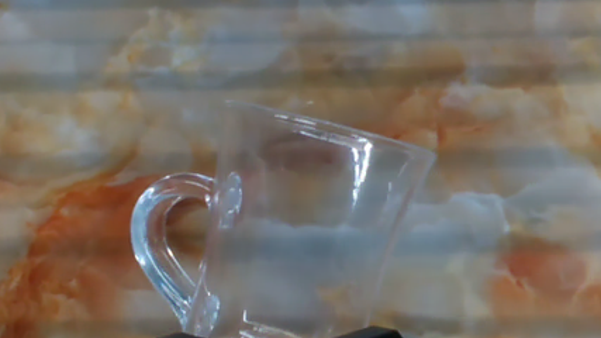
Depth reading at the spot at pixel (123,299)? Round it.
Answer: 30 centimetres
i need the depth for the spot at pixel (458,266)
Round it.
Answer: 31 centimetres
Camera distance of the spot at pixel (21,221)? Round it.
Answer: 31 centimetres
